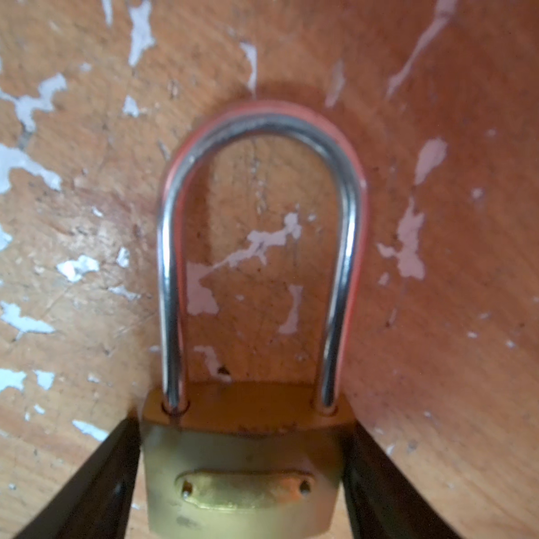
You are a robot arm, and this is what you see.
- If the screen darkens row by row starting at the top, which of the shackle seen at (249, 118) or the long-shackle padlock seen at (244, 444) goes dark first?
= the shackle
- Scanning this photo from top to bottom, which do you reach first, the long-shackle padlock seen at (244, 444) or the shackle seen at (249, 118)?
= the shackle
